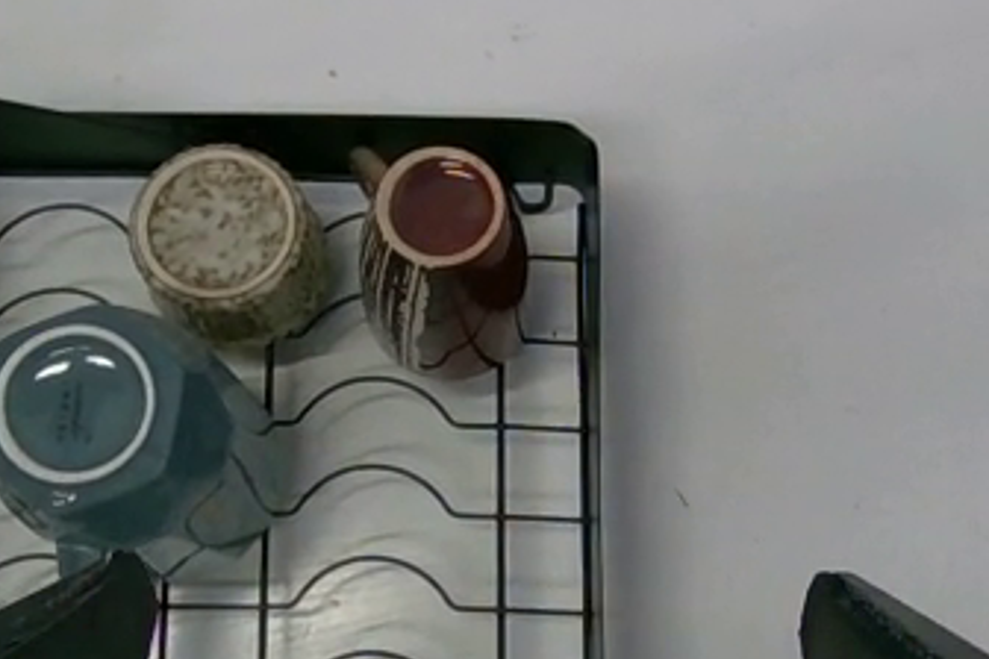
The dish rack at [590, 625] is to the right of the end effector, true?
yep

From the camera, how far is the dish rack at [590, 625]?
The dish rack at [590, 625] is at a depth of 45.4cm.

